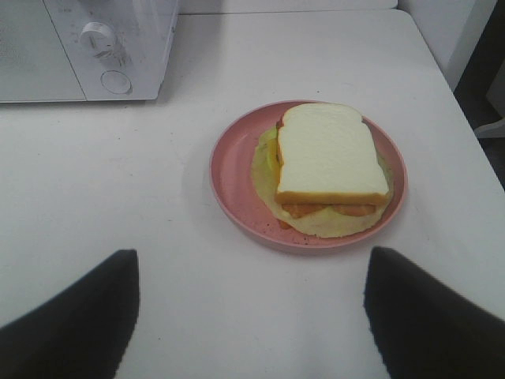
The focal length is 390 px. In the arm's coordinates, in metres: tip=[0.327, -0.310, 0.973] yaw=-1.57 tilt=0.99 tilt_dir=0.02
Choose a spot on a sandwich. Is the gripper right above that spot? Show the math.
Sandwich: at (321, 178)
Where the gripper would land: below the image
Gap right in the image ~ 0.068 m
Gap up in the image ~ 0.176 m
Image right, in the arm's axes = (cos(yaw), sin(yaw)) = (cos(-1.57), sin(-1.57)) = (0.001, -1.000)
Image up, in the arm's axes = (-sin(yaw), cos(yaw)) = (1.000, 0.001)
Move = gap right * image right + gap up * image up = 0.068 * (0.001, -1.000) + 0.176 * (1.000, 0.001) = (0.176, -0.068) m
Goal = tip + move = (0.327, -0.310) + (0.176, -0.068) = (0.503, -0.378) m
Length of the move = sqrt(0.176**2 + (-0.068)**2) = 0.189 m
Lined up (within 0.02 m)? 0.189 >= 0.02, so no
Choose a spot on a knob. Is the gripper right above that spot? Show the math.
Knob: at (97, 37)
Where the gripper would land: below the image
Gap right in the image ~ -0.167 m
Gap up in the image ~ 0.328 m
Image right, in the arm's axes = (cos(yaw), sin(yaw)) = (cos(-1.57), sin(-1.57)) = (0.001, -1.000)
Image up, in the arm's axes = (-sin(yaw), cos(yaw)) = (1.000, 0.001)
Move = gap right * image right + gap up * image up = -0.167 * (0.001, -1.000) + 0.328 * (1.000, 0.001) = (0.328, 0.167) m
Goal = tip + move = (0.327, -0.310) + (0.328, 0.167) = (0.655, -0.143) m
Length of the move = sqrt(0.328**2 + 0.167**2) = 0.368 m
Lined up (within 0.02 m)? 0.368 >= 0.02, so no
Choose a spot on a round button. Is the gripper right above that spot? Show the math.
Round button: at (116, 82)
Where the gripper would land: below the image
Gap right in the image ~ -0.169 m
Gap up in the image ~ 0.339 m
Image right, in the arm's axes = (cos(yaw), sin(yaw)) = (cos(-1.57), sin(-1.57)) = (0.001, -1.000)
Image up, in the arm's axes = (-sin(yaw), cos(yaw)) = (1.000, 0.001)
Move = gap right * image right + gap up * image up = -0.169 * (0.001, -1.000) + 0.339 * (1.000, 0.001) = (0.339, 0.169) m
Goal = tip + move = (0.327, -0.310) + (0.339, 0.169) = (0.666, -0.141) m
Length of the move = sqrt(0.339**2 + 0.169**2) = 0.379 m
Lined up (within 0.02 m)? 0.379 >= 0.02, so no
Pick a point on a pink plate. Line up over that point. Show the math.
Pink plate: at (237, 197)
Where the gripper would land: below the image
Gap right in the image ~ -0.015 m
Gap up in the image ~ 0.186 m
Image right, in the arm's axes = (cos(yaw), sin(yaw)) = (cos(-1.57), sin(-1.57)) = (0.001, -1.000)
Image up, in the arm's axes = (-sin(yaw), cos(yaw)) = (1.000, 0.001)
Move = gap right * image right + gap up * image up = -0.015 * (0.001, -1.000) + 0.186 * (1.000, 0.001) = (0.186, 0.015) m
Goal = tip + move = (0.327, -0.310) + (0.186, 0.015) = (0.513, -0.295) m
Length of the move = sqrt(0.186**2 + 0.015**2) = 0.187 m
Lined up before moving (within 0.02 m)? 0.187 >= 0.02, so no
